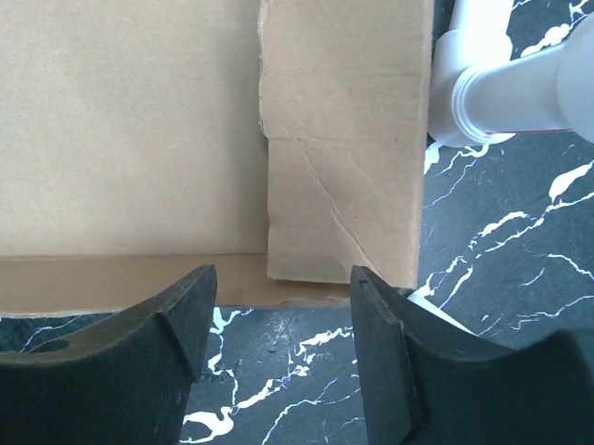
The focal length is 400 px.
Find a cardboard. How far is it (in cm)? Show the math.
Position in the image: (345, 46)
Edge pixels: (269, 143), (424, 143)
Span in the image = 424 − 269 = 155 px
Physical span ≈ 5.9 cm
Distance = focal length × physical span / span in the image = 400 × 5.9 / 155 = 15.2 cm
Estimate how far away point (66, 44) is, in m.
0.198
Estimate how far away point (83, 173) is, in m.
0.208
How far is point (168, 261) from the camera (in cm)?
20.8
